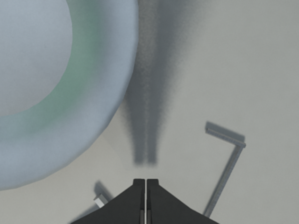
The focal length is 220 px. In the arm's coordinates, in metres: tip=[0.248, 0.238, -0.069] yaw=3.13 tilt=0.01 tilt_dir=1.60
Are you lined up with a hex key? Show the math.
Hex key: at (229, 168)
Spot straight below the gripper: (145, 181)
Offset right in the image ≈ 0.051 m
Offset up in the image ≈ 0.011 m
Image right, in the arm's axes = (cos(yaw), sin(yaw)) = (cos(3.13), sin(3.13)) = (-1.000, 0.012)
Image up, in the arm's axes = (-sin(yaw), cos(yaw)) = (-0.012, -1.000)
Move = offset right * image right + offset up * image up = 0.051 * (-1.000, 0.012) + 0.011 * (-0.012, -1.000) = (-0.051, -0.010) m
New position = tip + move = (0.248, 0.238) + (-0.051, -0.010) = (0.197, 0.228) m
Length of the move = sqrt((-0.051)^2 + (-0.010)^2) = 0.052 m
Lined up (within 0.02 m)? 0.052 >= 0.02, so no
